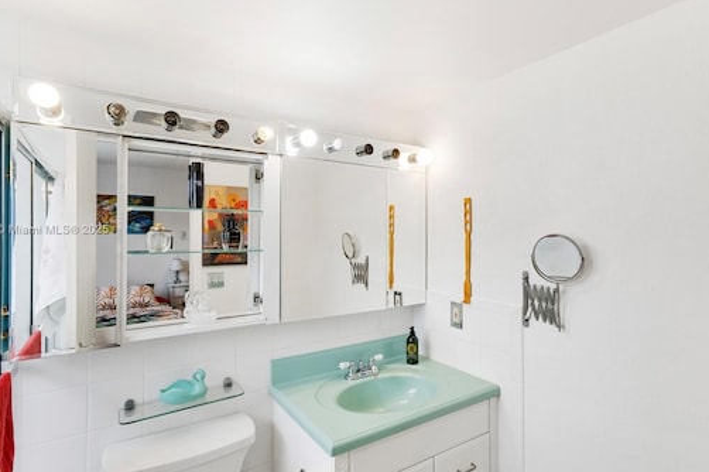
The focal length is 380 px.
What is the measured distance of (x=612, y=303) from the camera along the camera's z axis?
120 cm

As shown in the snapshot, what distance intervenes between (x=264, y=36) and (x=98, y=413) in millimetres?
1420

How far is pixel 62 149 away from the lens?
1.28 m

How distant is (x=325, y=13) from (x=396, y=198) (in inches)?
39.5

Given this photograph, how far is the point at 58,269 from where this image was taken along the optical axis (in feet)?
4.17

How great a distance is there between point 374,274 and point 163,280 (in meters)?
0.95

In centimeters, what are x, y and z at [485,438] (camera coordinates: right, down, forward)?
(56, 85, 157)

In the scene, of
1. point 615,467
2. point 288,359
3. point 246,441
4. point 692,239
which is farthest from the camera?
point 288,359

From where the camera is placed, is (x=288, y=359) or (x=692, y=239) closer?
(x=692, y=239)

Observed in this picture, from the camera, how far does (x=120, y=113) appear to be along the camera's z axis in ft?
4.34

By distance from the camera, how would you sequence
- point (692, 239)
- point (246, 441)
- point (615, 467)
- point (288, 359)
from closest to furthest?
point (692, 239) < point (615, 467) < point (246, 441) < point (288, 359)

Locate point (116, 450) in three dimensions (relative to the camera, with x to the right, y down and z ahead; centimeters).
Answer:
(-80, 73, 135)

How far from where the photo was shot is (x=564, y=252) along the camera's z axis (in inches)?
51.9

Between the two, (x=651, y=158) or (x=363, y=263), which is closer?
(x=651, y=158)

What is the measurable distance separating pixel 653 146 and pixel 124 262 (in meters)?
1.78

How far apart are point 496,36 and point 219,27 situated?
0.94 meters

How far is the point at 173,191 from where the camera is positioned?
147 centimetres

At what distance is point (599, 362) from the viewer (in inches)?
48.8

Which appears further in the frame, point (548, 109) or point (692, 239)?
point (548, 109)

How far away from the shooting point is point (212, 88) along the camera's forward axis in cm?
156

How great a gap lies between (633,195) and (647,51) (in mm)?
451

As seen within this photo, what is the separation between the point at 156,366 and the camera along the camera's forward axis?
4.81 feet

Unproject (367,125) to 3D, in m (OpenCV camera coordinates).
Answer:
(0.08, -0.58, 1.95)
